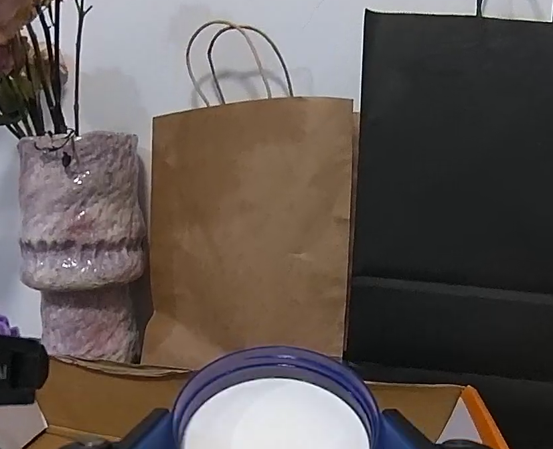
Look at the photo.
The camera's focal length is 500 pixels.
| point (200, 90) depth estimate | 20.1 in. |
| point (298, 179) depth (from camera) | 16.4 in. |
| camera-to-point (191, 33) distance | 20.0 in. |
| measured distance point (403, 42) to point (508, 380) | 10.1 in. |
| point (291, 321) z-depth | 16.2 in. |
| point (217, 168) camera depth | 17.7 in. |
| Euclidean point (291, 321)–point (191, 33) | 12.8 in. |
